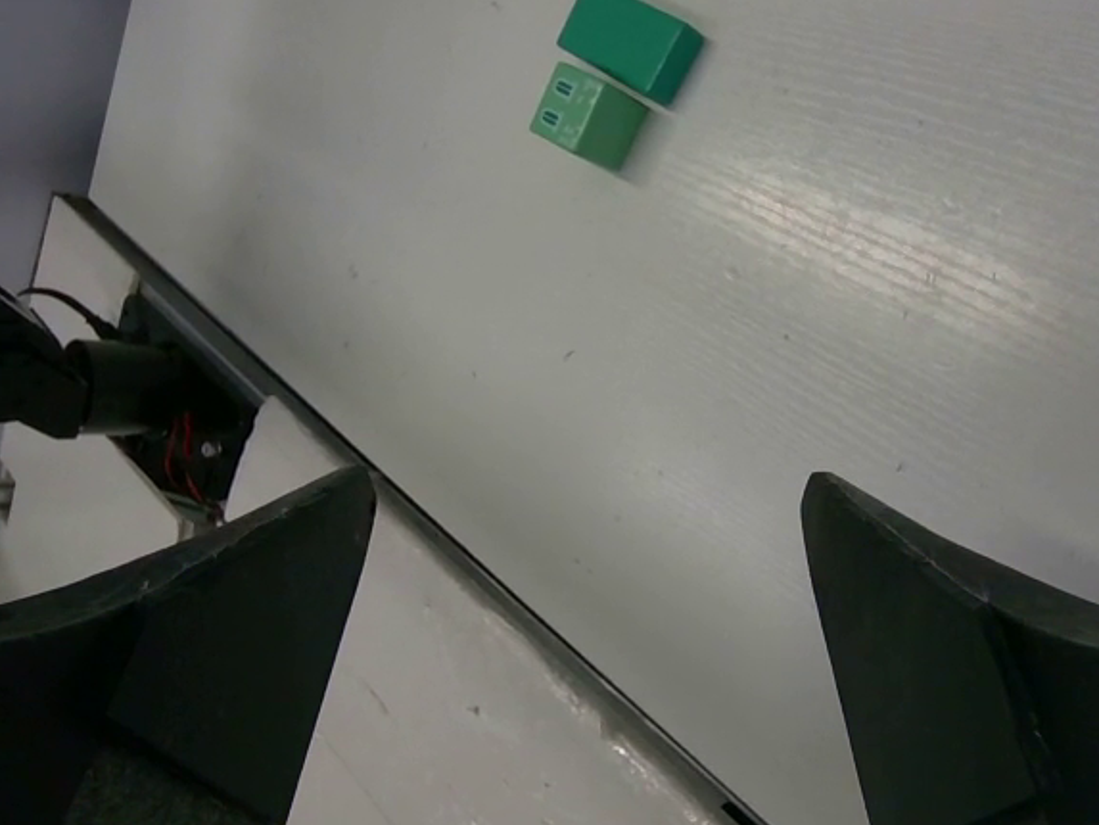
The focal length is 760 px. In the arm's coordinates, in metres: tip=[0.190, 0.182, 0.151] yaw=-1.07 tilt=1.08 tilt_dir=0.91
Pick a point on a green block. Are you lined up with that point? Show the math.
Green block: at (616, 31)
Spot straight below the gripper: (835, 471)
Gap right in the image: about -0.079 m
Gap up in the image: about 0.173 m
Image right, in the arm's axes = (cos(yaw), sin(yaw)) = (cos(-1.07), sin(-1.07)) = (0.480, -0.877)
Image up, in the arm's axes = (-sin(yaw), cos(yaw)) = (0.877, 0.480)
Move = gap right * image right + gap up * image up = -0.079 * (0.480, -0.877) + 0.173 * (0.877, 0.480) = (0.114, 0.152) m
New position = tip + move = (0.190, 0.182) + (0.114, 0.152) = (0.304, 0.334) m
Distance to move = sqrt(0.114^2 + 0.152^2) = 0.190 m
Lined up (within 0.02 m)? 0.190 >= 0.02, so no
